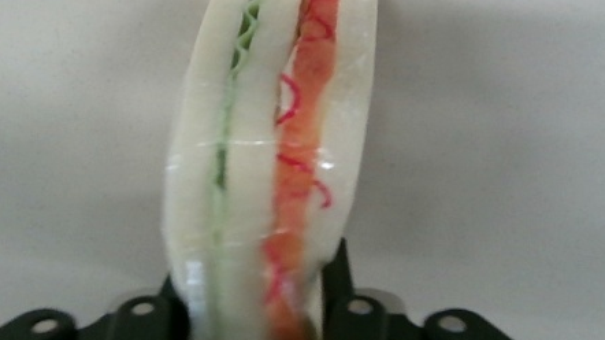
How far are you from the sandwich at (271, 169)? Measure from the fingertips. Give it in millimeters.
52 millimeters
